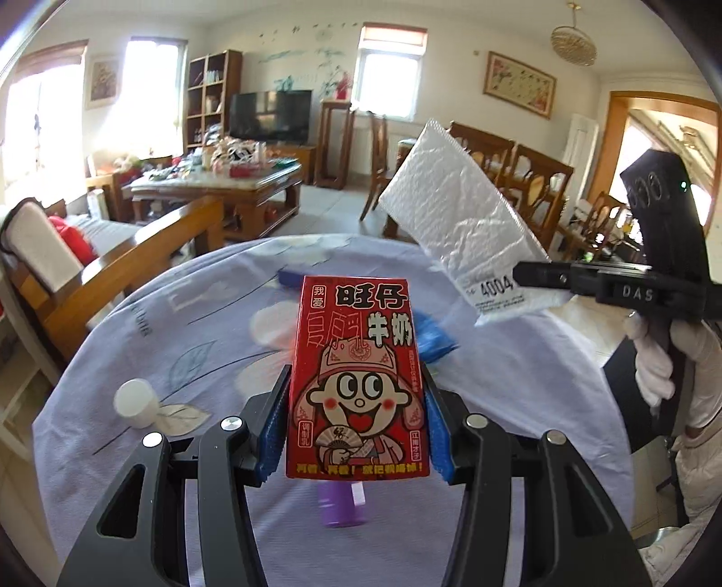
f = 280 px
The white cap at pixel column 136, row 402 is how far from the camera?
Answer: 15.0 cm
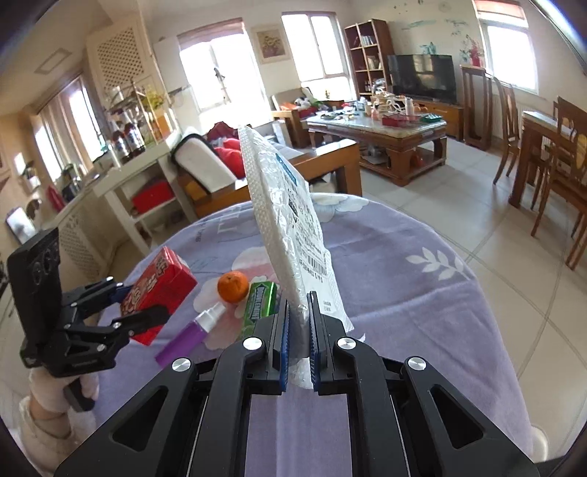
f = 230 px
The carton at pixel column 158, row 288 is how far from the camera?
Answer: 15.6 cm
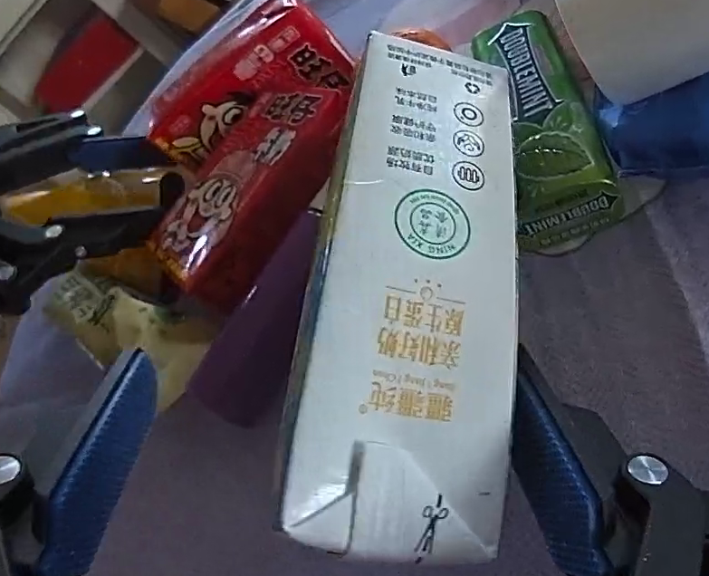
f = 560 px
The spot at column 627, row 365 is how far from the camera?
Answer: 14.3 cm
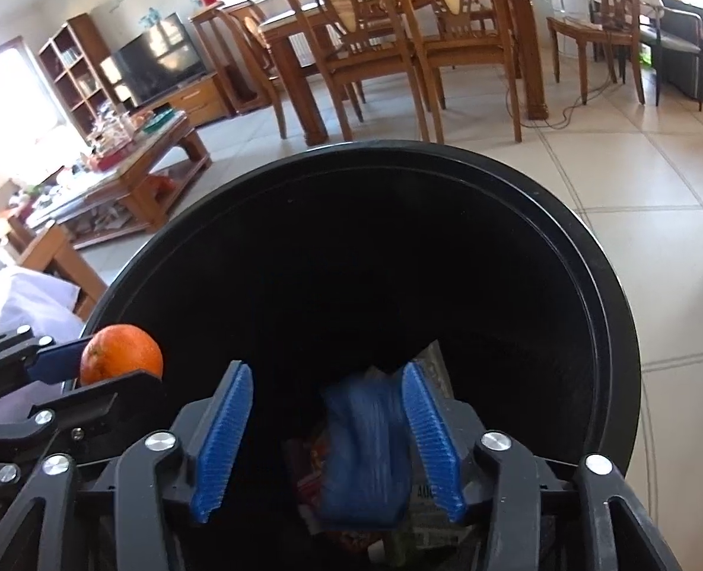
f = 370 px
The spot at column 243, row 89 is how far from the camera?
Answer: 303.5 cm
